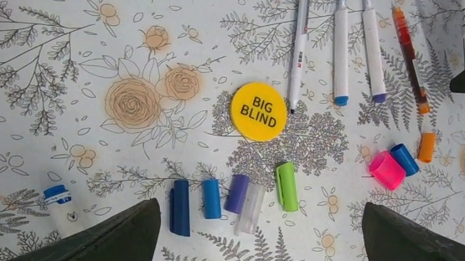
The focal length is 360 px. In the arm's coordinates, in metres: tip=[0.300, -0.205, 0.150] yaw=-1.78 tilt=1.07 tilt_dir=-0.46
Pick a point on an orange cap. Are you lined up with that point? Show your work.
Orange cap: pixel (425, 157)
Where the gripper would land if lowered vertically: (190, 216)
Offset right in the picture: about 0.240 m
Offset up in the picture: about 0.060 m
Picture right, in the arm's axes = (cos(yaw), sin(yaw)) = (cos(-1.78), sin(-1.78)) = (-0.208, -0.978)
Picture up, in the arm's axes = (-sin(yaw), cos(yaw)) = (0.978, -0.208)
Move = offset right * picture right + offset up * picture up = 0.240 * (-0.208, -0.978) + 0.060 * (0.978, -0.208) = (0.009, -0.247) m
Target = tip + move = (0.300, -0.205) + (0.009, -0.247) = (0.309, -0.452) m
Length of the move = sqrt(0.009^2 + (-0.247)^2) = 0.247 m
Lined up (within 0.02 m)? 0.247 >= 0.02, so no
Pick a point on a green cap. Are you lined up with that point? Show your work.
Green cap: pixel (285, 170)
Where the gripper would land if lowered vertically: (190, 216)
Offset right in the picture: about 0.078 m
Offset up in the picture: about 0.038 m
Picture right, in the arm's axes = (cos(yaw), sin(yaw)) = (cos(-1.78), sin(-1.78)) = (-0.208, -0.978)
Picture up, in the arm's axes = (-sin(yaw), cos(yaw)) = (0.978, -0.208)
Move = offset right * picture right + offset up * picture up = 0.078 * (-0.208, -0.978) + 0.038 * (0.978, -0.208) = (0.021, -0.084) m
Target = tip + move = (0.300, -0.205) + (0.021, -0.084) = (0.321, -0.289) m
Length of the move = sqrt(0.021^2 + (-0.084)^2) = 0.087 m
Lined up (within 0.02 m)? 0.087 >= 0.02, so no
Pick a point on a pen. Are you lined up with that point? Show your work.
Pen: pixel (398, 15)
Where the gripper would land if lowered vertically: (190, 216)
Offset right in the picture: about 0.213 m
Offset up in the picture: about 0.211 m
Picture right, in the arm's axes = (cos(yaw), sin(yaw)) = (cos(-1.78), sin(-1.78)) = (-0.208, -0.978)
Picture up, in the arm's axes = (-sin(yaw), cos(yaw)) = (0.978, -0.208)
Move = offset right * picture right + offset up * picture up = 0.213 * (-0.208, -0.978) + 0.211 * (0.978, -0.208) = (0.162, -0.252) m
Target = tip + move = (0.300, -0.205) + (0.162, -0.252) = (0.462, -0.457) m
Length of the move = sqrt(0.162^2 + (-0.252)^2) = 0.300 m
Lined up (within 0.02 m)? 0.300 >= 0.02, so no
